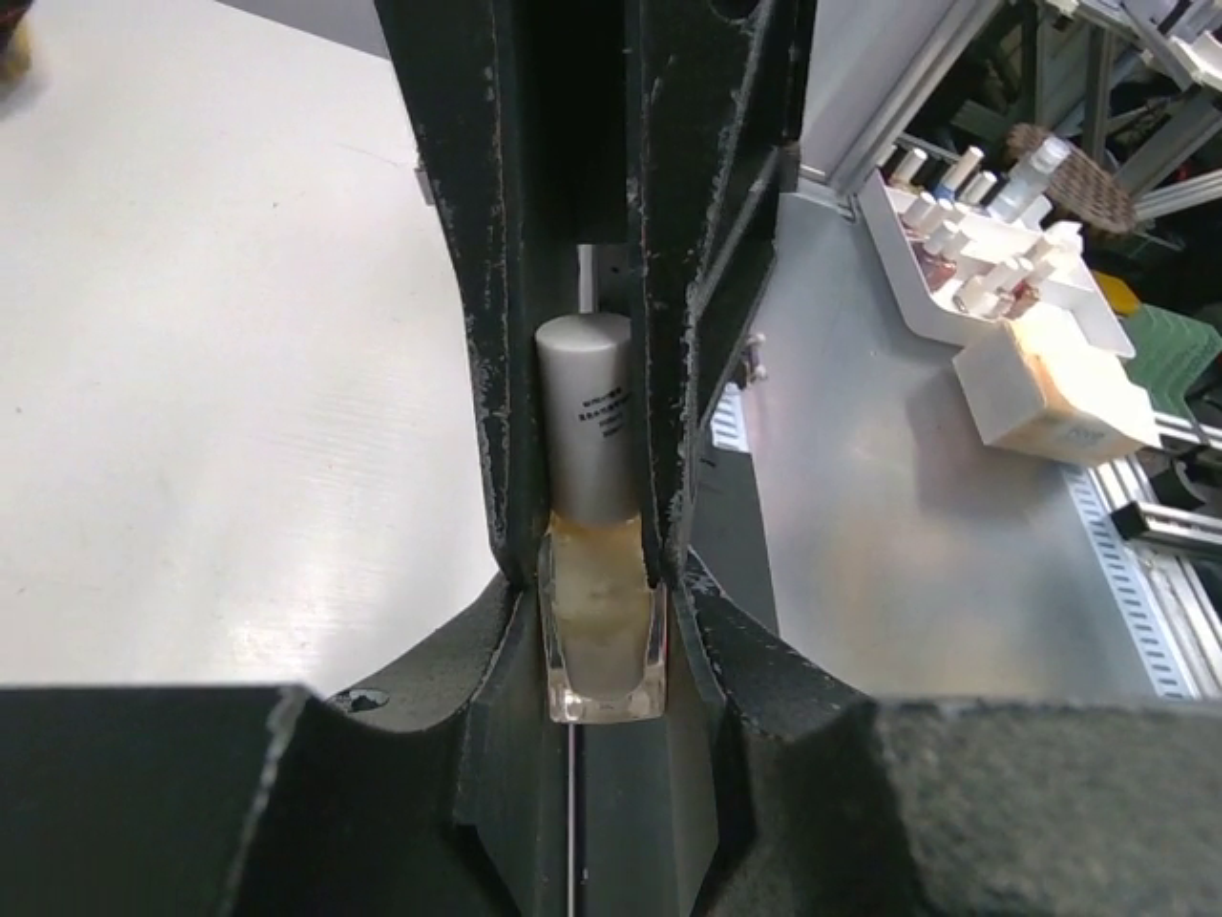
How broad is the white box near (1049, 394)?
14.4 cm

Please report the distance between the lens and the grey cap near (583, 430).
10.8 cm

